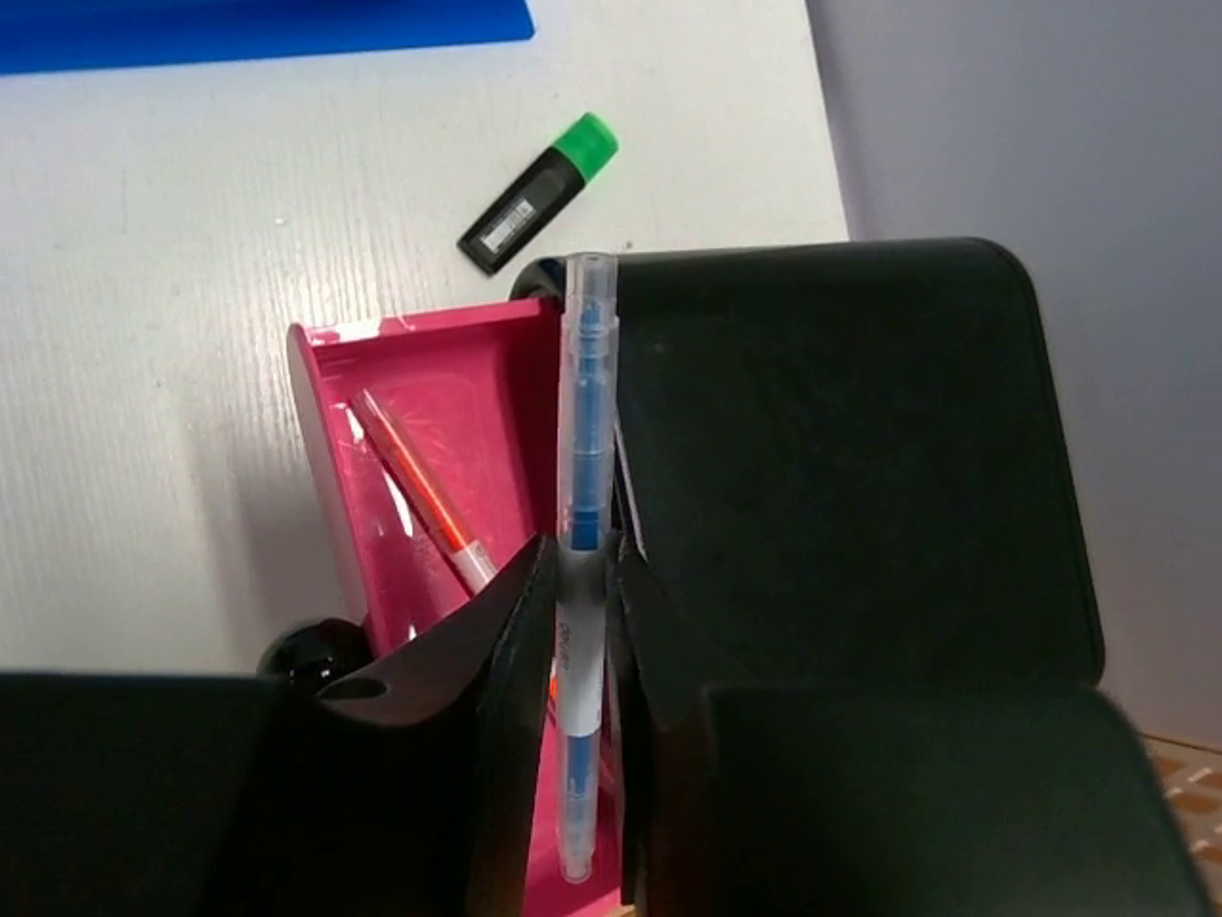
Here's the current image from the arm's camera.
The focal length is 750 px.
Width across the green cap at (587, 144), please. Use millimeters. 25 millimeters
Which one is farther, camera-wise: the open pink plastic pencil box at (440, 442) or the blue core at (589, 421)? the open pink plastic pencil box
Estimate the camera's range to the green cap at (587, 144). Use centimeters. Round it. 39 centimeters
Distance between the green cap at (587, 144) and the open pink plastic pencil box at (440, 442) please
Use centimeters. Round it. 24 centimeters
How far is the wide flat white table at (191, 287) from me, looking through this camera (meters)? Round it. 0.32 meters
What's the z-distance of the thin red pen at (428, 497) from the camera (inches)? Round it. 8 inches
